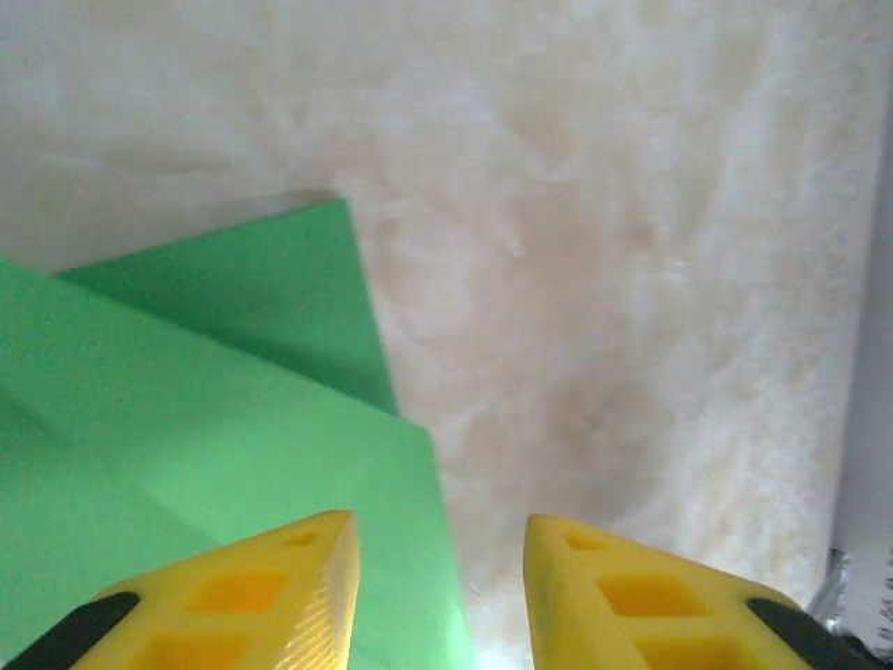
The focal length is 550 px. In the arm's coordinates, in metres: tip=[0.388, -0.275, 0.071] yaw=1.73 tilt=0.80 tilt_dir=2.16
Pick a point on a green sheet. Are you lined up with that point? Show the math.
Green sheet: at (159, 445)
Going straight down, the gripper lands at: (284, 452)
Gap right in the image ≈ -0.028 m
Gap up in the image ≈ 0.009 m
Image right, in the arm's axes = (cos(yaw), sin(yaw)) = (cos(1.73), sin(1.73)) = (-0.159, 0.987)
Image up, in the arm's axes = (-sin(yaw), cos(yaw)) = (-0.987, -0.159)
Move = gap right × image right + gap up × image up = -0.028 × (-0.159, 0.987) + 0.009 × (-0.987, -0.159) = (-0.004, -0.029) m
Goal = tip + move = (0.388, -0.275) + (-0.004, -0.029) = (0.384, -0.304) m
Distance to move = √((-0.004)² + (-0.029)²) = 0.029 m
Lined up (within 0.02 m)? 0.029 ≥ 0.02, so no
